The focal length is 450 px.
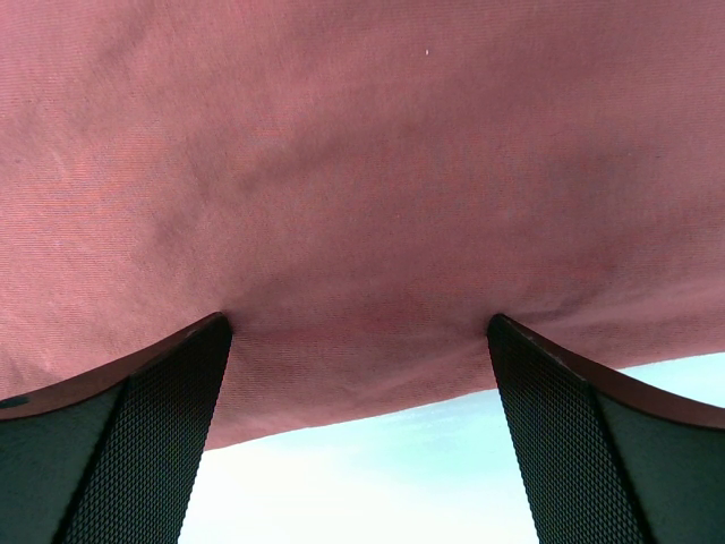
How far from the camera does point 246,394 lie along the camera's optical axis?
16.7 cm

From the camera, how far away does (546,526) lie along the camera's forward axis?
104 millimetres

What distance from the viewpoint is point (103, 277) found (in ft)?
0.482

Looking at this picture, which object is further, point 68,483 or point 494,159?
point 494,159

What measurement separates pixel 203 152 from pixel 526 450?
4.75 inches

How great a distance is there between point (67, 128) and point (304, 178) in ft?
0.222

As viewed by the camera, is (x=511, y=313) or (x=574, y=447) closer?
(x=574, y=447)

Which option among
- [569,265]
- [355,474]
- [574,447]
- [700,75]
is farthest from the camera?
[355,474]

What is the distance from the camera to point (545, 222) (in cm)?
13.4

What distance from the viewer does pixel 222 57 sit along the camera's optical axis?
0.114 meters

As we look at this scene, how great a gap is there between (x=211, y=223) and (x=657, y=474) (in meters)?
0.124

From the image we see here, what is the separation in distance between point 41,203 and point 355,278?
0.099 m

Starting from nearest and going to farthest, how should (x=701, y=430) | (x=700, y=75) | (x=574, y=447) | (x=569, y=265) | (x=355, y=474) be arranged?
(x=701, y=430) → (x=574, y=447) → (x=700, y=75) → (x=569, y=265) → (x=355, y=474)

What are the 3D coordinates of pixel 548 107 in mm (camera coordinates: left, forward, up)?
(-50, 119, 44)

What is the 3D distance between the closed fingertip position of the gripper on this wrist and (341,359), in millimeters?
17

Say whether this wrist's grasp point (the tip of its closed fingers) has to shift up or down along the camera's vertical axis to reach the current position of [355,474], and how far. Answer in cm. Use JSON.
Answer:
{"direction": "down", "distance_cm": 6.7}

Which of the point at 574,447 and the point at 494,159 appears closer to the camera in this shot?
the point at 574,447

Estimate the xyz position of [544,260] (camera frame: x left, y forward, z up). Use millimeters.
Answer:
(-57, 139, 4)

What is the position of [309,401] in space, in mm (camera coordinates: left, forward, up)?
(21, 168, -49)

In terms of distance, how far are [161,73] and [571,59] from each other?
10.7 cm

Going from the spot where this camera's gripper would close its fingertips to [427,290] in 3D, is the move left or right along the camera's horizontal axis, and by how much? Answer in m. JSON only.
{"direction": "right", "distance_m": 0.023}

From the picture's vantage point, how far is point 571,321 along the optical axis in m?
0.149

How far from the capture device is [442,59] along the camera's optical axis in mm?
114

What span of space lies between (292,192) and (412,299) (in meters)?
0.052

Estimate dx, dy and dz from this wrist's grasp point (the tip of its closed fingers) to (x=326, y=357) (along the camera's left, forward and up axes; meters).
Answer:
(0.010, 0.008, -0.013)

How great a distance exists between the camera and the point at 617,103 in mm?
118

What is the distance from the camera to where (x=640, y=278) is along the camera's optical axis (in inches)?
5.55
